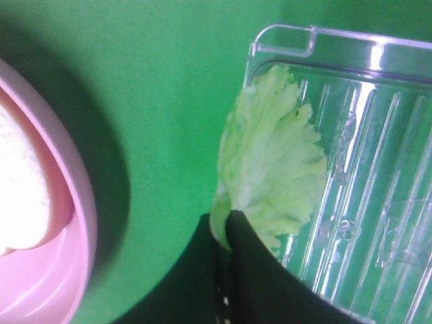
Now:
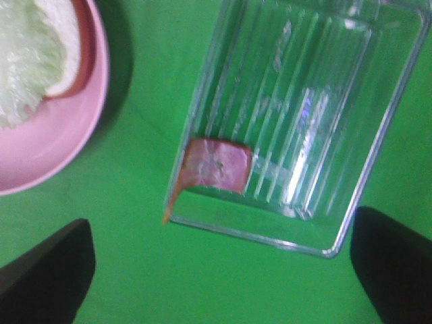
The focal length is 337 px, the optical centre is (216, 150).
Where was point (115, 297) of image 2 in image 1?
out of view
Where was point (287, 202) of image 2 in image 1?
out of view
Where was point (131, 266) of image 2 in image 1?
out of view
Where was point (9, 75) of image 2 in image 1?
out of view
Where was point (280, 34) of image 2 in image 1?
[343, 131]
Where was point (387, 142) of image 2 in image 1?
out of view
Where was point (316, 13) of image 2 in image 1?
[400, 97]
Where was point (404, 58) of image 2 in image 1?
out of view
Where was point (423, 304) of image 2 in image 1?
on the gripper
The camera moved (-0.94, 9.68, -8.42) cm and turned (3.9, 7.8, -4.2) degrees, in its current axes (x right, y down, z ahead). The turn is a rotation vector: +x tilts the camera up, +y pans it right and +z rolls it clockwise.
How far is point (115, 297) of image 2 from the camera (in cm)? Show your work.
In image 1: out of view, so can't triangulate
Depth by eye: about 31.9 cm
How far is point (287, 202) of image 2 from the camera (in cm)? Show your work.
In image 1: out of view, so can't triangulate
Depth by eye: about 29.4 cm
